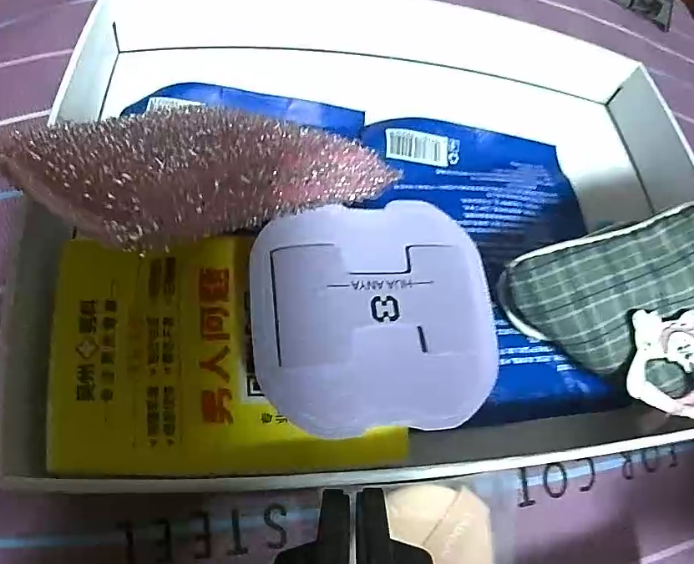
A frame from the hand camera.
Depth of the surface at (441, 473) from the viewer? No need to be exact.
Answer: 12 centimeters
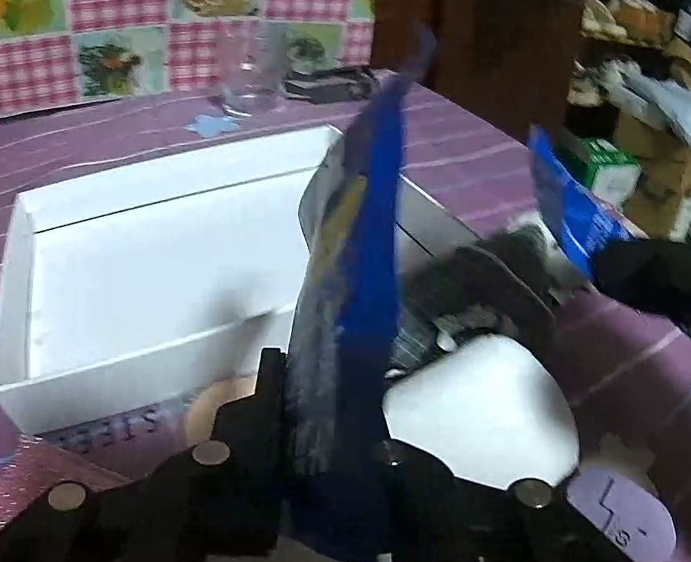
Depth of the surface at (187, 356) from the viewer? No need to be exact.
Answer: 20 centimeters
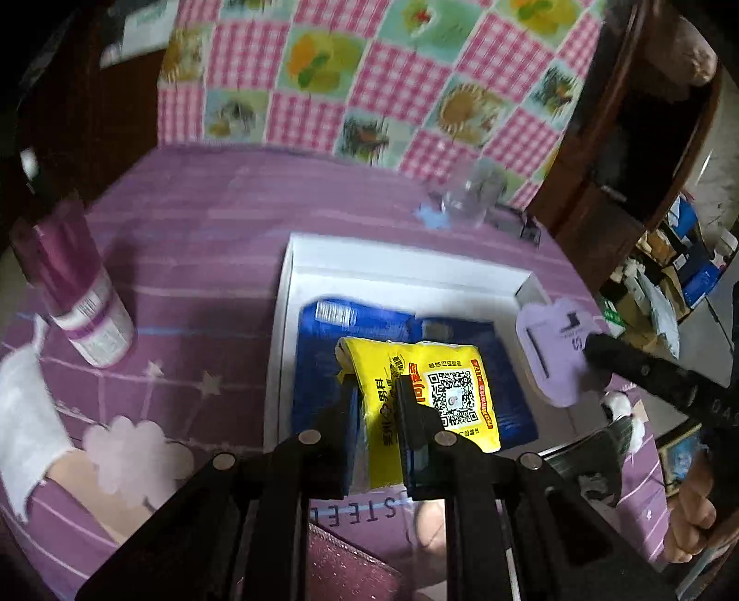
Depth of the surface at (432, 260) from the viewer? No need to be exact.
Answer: 27 centimeters
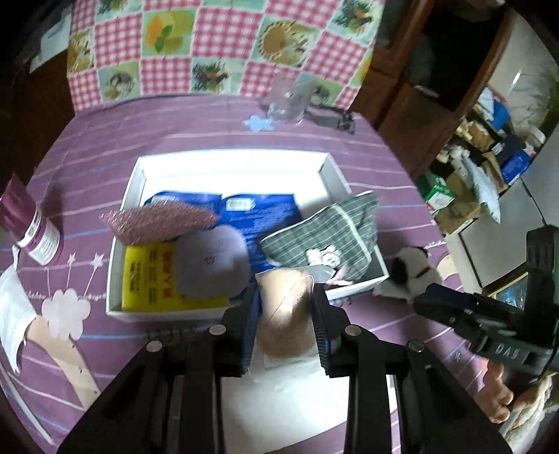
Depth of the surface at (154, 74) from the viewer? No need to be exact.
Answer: 31 centimeters
